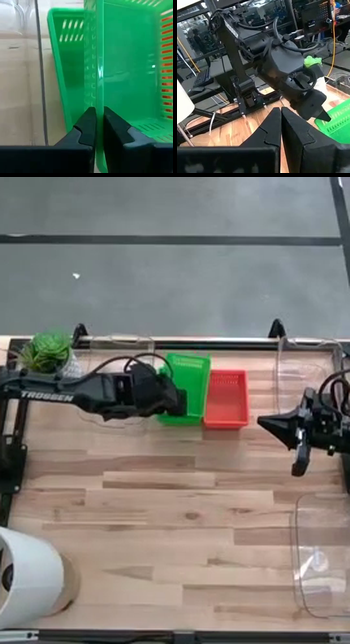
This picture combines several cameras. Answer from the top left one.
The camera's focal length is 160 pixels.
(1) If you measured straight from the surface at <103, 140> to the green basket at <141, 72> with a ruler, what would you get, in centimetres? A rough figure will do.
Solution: 13cm
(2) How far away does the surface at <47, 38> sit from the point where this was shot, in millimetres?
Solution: 213mm
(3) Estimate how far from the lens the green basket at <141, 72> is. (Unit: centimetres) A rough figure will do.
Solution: 19cm
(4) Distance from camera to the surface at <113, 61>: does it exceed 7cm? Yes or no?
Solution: yes
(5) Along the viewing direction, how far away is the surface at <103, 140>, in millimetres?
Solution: 87mm
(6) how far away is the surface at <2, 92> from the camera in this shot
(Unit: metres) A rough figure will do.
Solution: 0.18m
